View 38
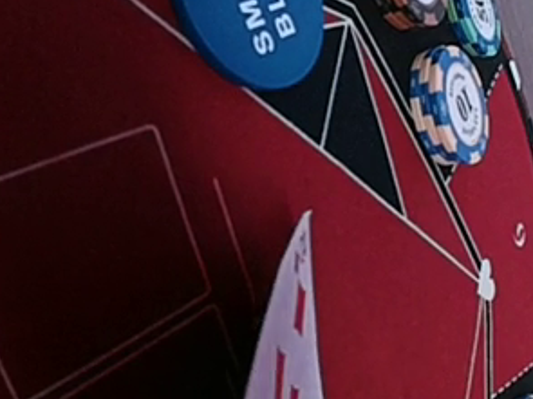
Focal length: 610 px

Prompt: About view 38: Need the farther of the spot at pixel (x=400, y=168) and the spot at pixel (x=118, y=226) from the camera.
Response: The spot at pixel (x=400, y=168)

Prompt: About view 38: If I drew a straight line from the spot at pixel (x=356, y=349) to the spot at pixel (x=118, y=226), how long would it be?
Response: Around 76 millimetres

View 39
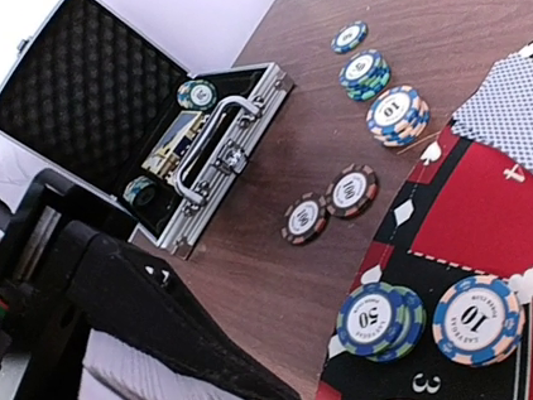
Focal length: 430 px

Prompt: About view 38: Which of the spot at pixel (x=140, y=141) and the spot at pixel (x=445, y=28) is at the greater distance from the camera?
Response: The spot at pixel (x=445, y=28)

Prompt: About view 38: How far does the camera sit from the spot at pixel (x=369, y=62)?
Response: Around 172 millimetres

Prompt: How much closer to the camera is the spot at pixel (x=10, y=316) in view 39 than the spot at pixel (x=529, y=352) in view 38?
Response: 146 millimetres

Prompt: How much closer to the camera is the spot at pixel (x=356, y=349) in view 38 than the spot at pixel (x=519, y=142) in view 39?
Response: 46 millimetres

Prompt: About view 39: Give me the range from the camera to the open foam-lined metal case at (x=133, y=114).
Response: Around 538 millimetres

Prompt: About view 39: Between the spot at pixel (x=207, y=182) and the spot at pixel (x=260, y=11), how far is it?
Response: Around 418 millimetres

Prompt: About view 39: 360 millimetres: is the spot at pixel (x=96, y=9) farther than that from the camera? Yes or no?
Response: Yes

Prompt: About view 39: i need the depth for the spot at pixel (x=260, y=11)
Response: Around 672 millimetres

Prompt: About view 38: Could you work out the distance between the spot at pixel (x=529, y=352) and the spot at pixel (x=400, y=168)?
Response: Around 130 millimetres

